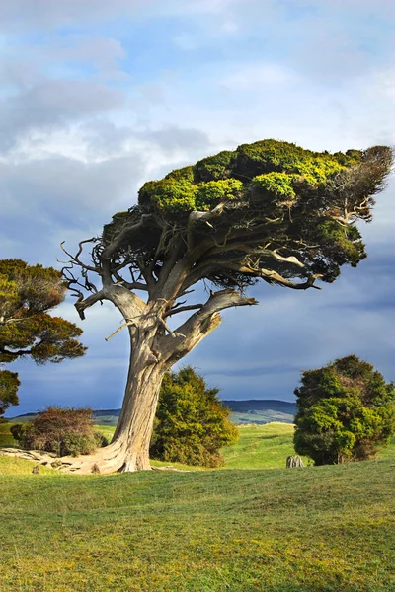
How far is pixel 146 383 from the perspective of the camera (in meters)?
25.1

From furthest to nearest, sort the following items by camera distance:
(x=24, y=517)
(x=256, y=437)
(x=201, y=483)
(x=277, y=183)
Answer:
1. (x=256, y=437)
2. (x=277, y=183)
3. (x=201, y=483)
4. (x=24, y=517)

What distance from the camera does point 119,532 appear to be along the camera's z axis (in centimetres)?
1087

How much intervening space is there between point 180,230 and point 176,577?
18.2 m

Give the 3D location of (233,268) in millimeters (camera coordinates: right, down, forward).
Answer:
(1609, -1212, 26938)

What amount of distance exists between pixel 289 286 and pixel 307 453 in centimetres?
760

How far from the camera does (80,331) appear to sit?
1247 inches

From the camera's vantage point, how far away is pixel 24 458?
80.0 feet

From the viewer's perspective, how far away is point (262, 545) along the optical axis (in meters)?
9.32

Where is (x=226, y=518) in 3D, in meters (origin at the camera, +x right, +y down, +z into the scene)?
(0.56, 4.27, 11.56)

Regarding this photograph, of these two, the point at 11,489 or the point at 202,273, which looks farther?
the point at 202,273

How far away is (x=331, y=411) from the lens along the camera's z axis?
26.0 metres

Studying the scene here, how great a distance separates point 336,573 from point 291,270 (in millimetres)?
21823

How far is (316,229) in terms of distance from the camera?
87.6 feet

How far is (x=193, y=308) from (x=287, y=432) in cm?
2801

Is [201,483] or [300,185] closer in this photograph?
[201,483]

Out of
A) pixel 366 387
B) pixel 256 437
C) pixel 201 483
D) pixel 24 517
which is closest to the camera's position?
pixel 24 517

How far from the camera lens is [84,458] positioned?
24.2 m

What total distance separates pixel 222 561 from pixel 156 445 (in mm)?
22367

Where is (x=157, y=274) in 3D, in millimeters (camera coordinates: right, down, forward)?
(-1933, -1026, 29156)

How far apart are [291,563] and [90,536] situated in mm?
4029

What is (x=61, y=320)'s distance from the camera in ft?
102
